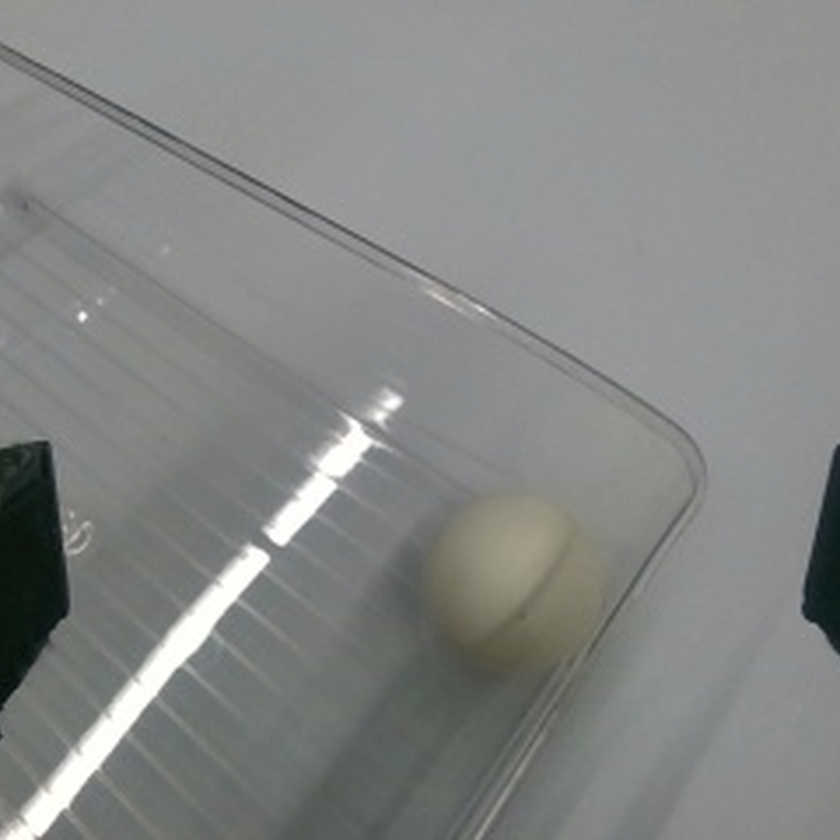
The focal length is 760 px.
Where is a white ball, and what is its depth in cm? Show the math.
Location: (512, 572)
Edge pixels: (453, 519), (579, 645)
Size in the image = √((579 − 453)² + (645 − 519)²) = 178 px
True size ≈ 3.8 cm
Depth = focal length × true size / size in the image = 760 × 3.8 / 178 = 16.2 cm
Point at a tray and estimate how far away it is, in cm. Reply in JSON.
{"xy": [15, 278], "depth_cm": 26.7}
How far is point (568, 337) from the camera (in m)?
0.24
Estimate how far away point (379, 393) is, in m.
0.23
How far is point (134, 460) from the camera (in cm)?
22.9
